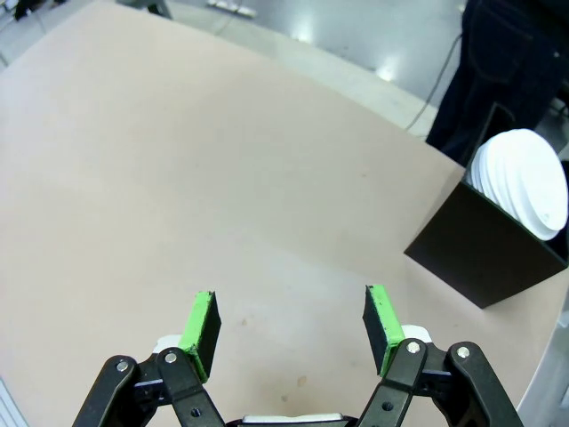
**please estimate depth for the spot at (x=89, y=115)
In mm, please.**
It's 436 millimetres away.

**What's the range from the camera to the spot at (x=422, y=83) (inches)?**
Close to 66.6 inches.

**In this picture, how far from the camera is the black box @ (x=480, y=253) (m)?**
Close to 0.234 metres.

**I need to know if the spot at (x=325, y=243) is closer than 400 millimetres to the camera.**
Yes.

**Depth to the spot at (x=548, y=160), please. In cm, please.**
The depth is 18.6 centimetres.

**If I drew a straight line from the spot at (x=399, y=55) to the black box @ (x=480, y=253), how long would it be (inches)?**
Estimated: 78.0 inches.

